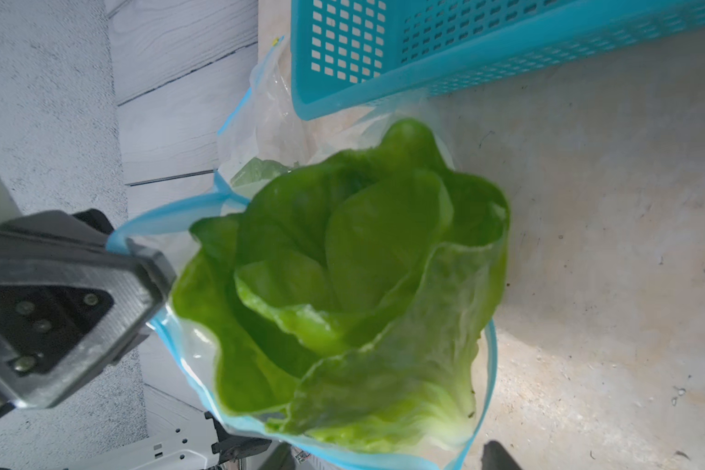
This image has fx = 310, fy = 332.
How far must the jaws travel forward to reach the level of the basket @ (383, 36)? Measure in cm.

33.5 cm from the fingertips.

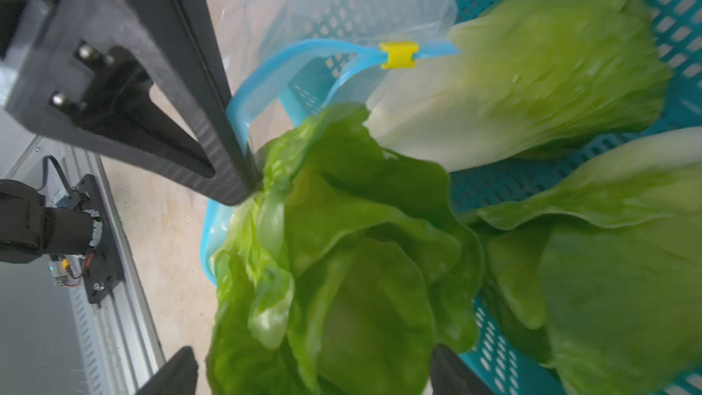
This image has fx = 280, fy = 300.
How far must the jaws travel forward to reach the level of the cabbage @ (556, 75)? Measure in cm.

10.4 cm from the fingertips.

